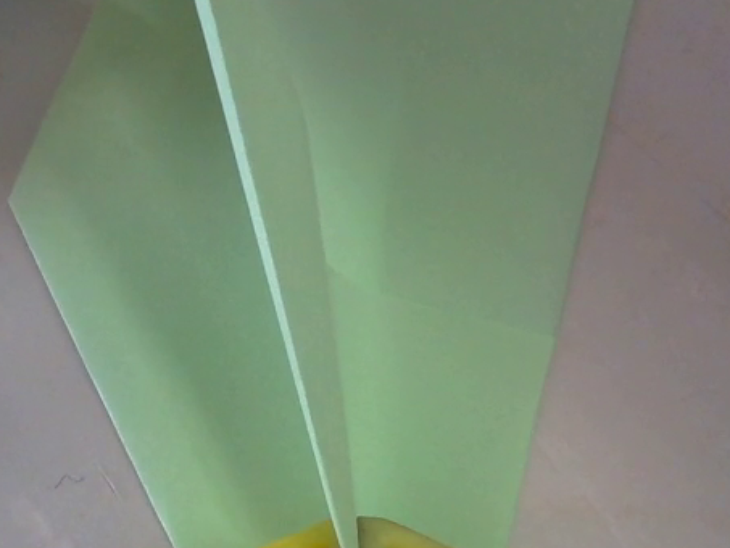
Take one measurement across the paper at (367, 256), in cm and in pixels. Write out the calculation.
Actual span ≈ 9.4 cm
Edges: (37, 256), (571, 256)
Span in the image = 571 - 37 = 534 px
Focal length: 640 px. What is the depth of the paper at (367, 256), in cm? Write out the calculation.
Distance = focal length · actual span / span in the image = 640 · 9.4 / 534 = 11.3 cm
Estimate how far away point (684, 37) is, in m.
0.111
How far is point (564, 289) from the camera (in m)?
0.104
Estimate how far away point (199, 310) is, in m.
0.109
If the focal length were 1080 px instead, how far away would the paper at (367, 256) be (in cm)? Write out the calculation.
Distance = focal length · actual span / span in the image = 1080 · 9.4 / 534 = 19.0 cm
